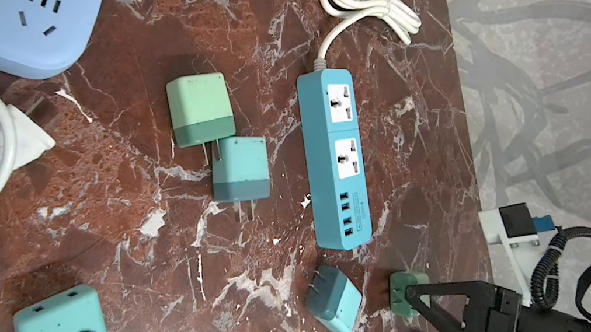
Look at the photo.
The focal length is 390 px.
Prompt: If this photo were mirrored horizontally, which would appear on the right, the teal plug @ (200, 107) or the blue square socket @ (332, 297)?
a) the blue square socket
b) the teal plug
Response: b

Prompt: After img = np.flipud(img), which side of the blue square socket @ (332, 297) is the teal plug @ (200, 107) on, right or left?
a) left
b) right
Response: a

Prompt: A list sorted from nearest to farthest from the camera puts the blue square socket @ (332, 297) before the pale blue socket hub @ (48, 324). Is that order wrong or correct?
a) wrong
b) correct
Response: a

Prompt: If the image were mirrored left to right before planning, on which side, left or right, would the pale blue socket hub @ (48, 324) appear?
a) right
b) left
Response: a

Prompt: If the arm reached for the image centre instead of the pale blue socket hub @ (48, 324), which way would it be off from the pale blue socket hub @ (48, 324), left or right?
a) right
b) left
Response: a

